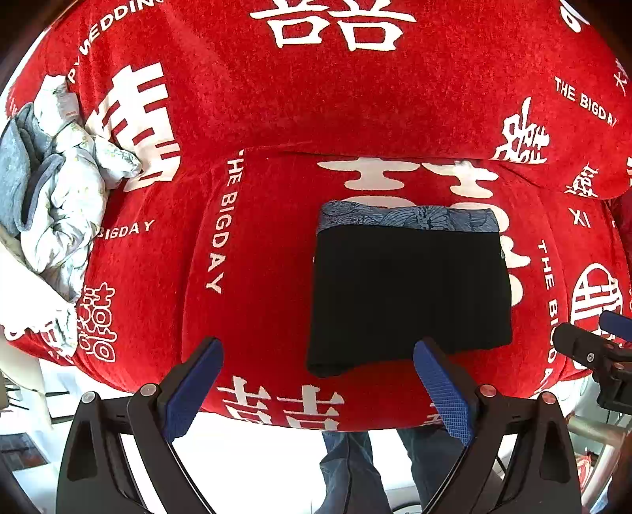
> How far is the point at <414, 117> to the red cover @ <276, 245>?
32.3cm
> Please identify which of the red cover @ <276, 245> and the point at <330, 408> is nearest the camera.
The point at <330, 408>
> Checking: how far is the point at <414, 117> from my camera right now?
33.1cm
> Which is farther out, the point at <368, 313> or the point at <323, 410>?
The point at <323, 410>
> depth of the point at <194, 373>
8.5cm
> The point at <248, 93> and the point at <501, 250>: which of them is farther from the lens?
The point at <248, 93>
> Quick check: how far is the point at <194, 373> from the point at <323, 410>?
30.4cm
